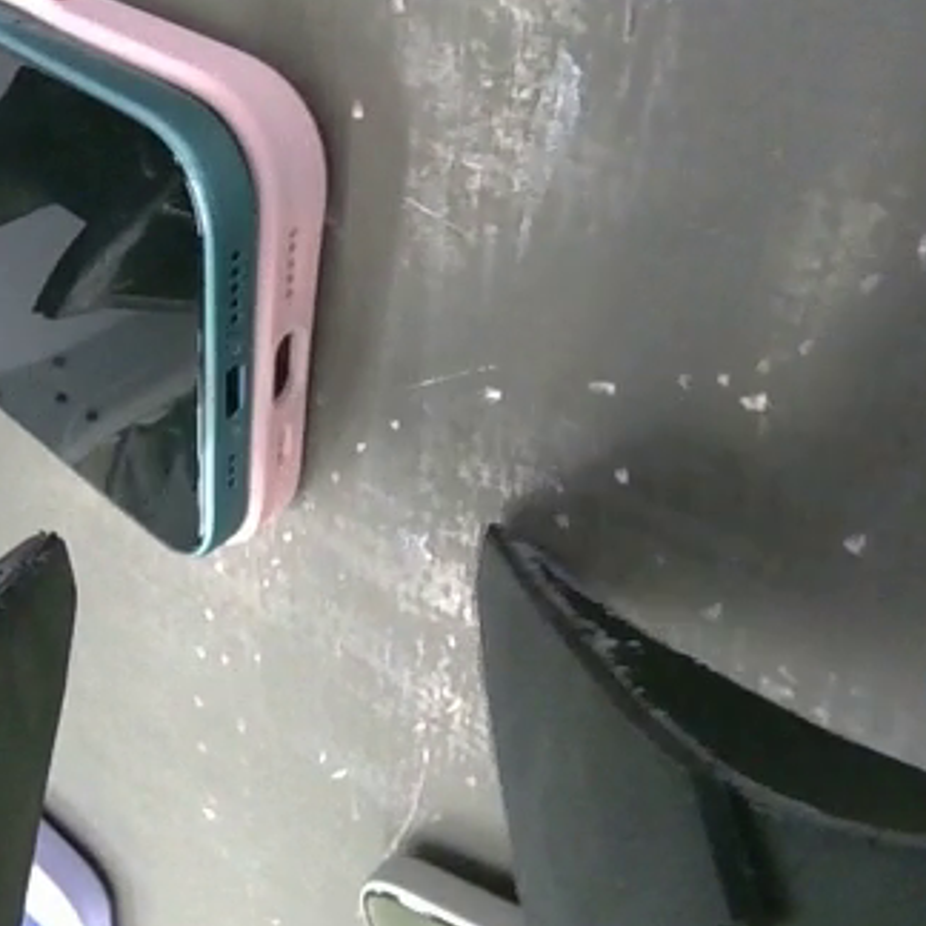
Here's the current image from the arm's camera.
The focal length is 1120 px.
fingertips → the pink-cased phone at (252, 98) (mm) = 59
